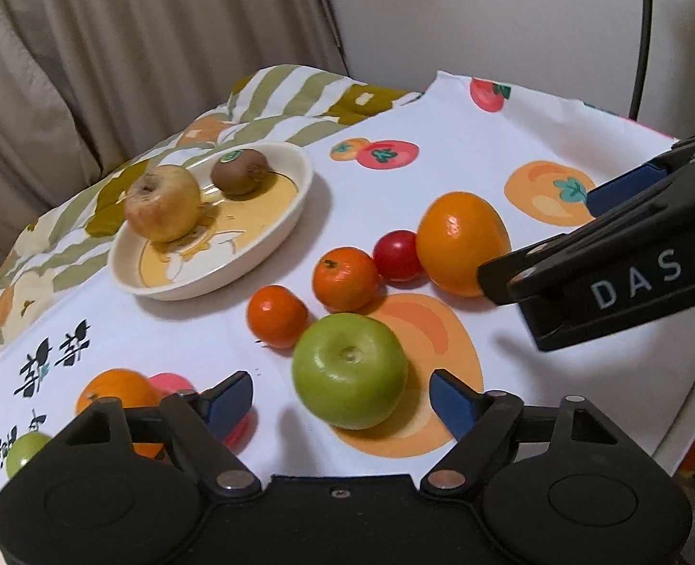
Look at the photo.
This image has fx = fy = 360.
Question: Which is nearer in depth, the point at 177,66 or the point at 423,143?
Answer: point at 423,143

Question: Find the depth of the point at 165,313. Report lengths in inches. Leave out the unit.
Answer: 9.7

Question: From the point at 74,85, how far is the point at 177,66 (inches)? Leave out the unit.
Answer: 15.3

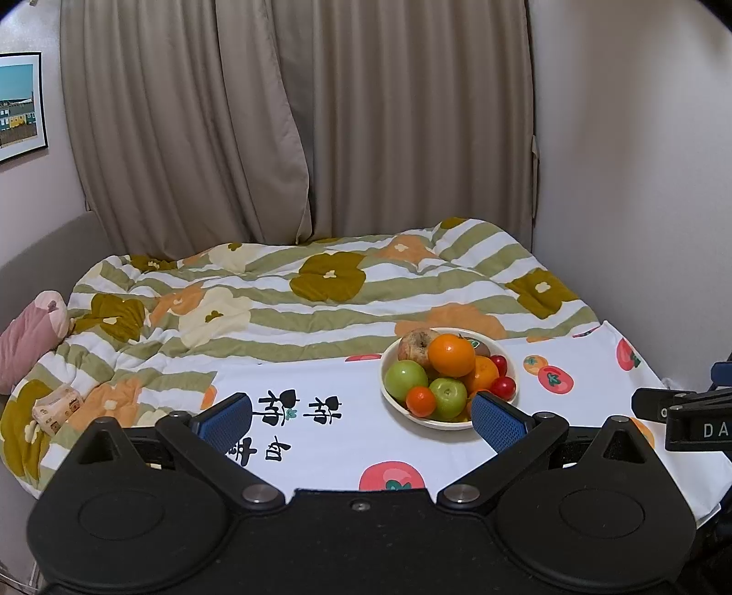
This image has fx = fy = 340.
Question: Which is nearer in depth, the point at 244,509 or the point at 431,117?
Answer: point at 244,509

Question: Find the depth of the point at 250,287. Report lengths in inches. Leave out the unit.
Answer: 43.4

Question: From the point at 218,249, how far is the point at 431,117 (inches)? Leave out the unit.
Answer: 41.7

